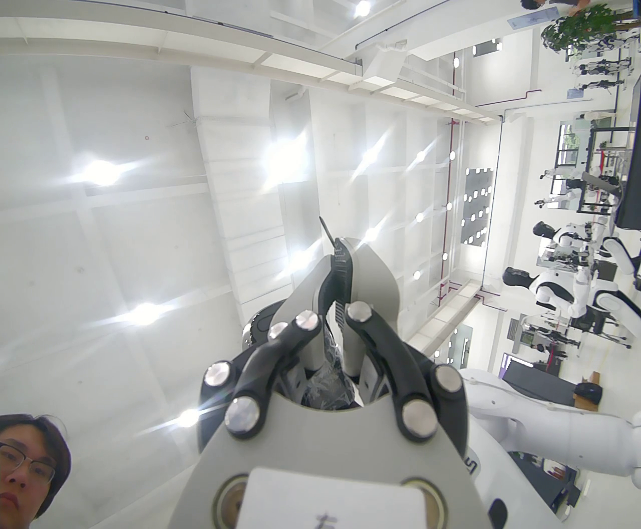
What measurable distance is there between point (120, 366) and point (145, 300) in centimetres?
113.7

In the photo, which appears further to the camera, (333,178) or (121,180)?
(333,178)

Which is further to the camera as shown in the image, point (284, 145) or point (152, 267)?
point (284, 145)

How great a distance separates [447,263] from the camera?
10.59m

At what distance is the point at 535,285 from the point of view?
212.4cm

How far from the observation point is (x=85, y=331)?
3305 millimetres

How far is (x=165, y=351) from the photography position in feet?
13.27

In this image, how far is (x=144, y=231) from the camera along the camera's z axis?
3.73m

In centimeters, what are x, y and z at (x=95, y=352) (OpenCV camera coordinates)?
(-354.9, 160.1, 339.2)

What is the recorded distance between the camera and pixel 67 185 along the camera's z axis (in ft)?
10.09

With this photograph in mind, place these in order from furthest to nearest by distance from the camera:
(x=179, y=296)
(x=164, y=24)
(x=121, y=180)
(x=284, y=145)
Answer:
(x=284, y=145), (x=179, y=296), (x=121, y=180), (x=164, y=24)

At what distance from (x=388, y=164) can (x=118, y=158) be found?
256.04 inches

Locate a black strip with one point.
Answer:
(327, 230)

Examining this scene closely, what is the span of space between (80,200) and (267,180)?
2927mm

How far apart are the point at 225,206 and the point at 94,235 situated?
198.9 cm

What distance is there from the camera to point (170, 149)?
150.59 inches

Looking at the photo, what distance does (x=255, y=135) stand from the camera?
14.378 feet

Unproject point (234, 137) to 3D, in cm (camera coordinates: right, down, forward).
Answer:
(-157.9, -197.1, 414.8)
